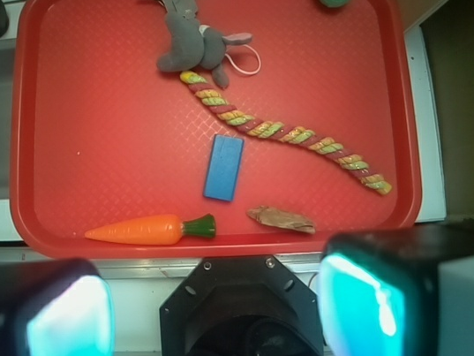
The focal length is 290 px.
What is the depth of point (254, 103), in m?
0.323
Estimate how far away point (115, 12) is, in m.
0.330
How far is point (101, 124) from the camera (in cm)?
32.0
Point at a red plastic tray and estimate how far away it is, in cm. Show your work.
Pixel: (112, 134)
Endpoints: (13, 117), (412, 103)
Apparent size = sqrt((412 - 13)**2 + (117 - 103)**2) = 399 px
True size ~ 43.8 cm
Distance = focal length * true size / apparent size = 290 * 43.8 / 399 = 31.8 cm
